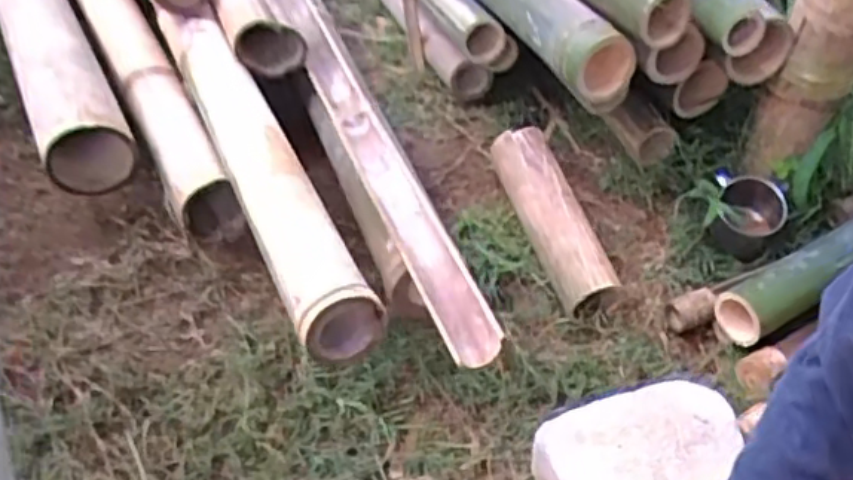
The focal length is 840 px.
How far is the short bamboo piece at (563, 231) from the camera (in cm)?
92.5
